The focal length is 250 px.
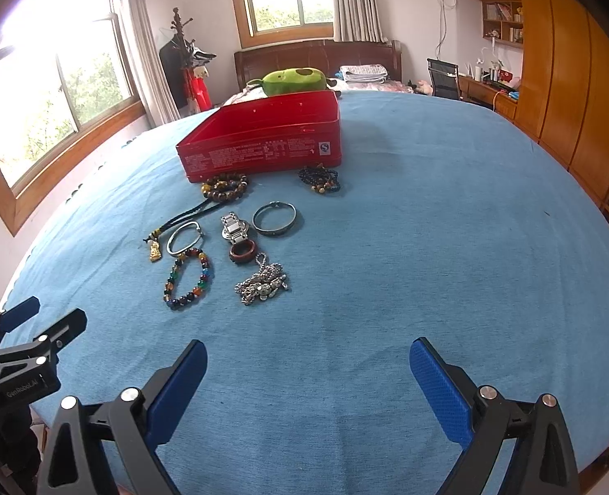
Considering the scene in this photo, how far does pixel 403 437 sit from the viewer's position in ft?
0.398

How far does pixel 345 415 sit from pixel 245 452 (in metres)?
0.074

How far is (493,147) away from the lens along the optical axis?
38.8cm

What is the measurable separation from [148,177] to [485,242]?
581 millimetres

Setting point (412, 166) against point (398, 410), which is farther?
point (412, 166)

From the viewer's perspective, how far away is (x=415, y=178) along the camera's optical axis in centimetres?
31.0

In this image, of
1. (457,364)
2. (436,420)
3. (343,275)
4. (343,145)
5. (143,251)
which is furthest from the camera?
(343,145)

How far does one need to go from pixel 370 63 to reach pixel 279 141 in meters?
2.713

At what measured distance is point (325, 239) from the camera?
0.820ft

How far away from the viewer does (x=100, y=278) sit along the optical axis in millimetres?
257

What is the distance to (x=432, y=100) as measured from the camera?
2.056ft

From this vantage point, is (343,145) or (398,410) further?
(343,145)

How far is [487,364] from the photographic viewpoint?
14.2 cm

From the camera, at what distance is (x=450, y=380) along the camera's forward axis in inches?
2.69

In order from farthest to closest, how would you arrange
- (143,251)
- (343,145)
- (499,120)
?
(499,120) → (343,145) → (143,251)

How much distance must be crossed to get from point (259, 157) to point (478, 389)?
354mm

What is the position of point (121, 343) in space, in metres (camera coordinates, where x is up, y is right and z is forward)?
(-0.091, -0.184, 0.190)

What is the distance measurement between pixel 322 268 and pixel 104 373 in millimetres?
246

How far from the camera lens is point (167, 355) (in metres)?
0.181

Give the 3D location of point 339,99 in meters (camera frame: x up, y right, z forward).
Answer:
(0.420, 0.095, 0.622)

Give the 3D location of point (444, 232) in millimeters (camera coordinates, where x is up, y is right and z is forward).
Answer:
(19, 148, 240)

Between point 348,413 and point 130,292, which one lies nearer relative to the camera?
point 348,413

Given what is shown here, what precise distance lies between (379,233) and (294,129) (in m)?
0.178
